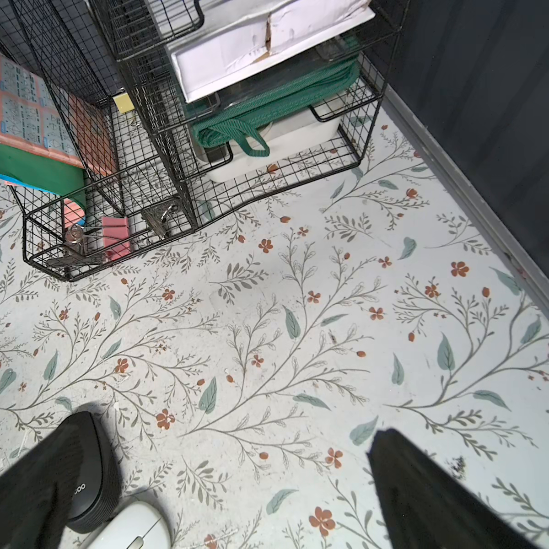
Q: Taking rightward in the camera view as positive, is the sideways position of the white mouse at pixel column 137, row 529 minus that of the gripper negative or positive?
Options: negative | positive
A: negative
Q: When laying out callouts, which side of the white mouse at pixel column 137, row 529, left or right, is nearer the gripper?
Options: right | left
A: right
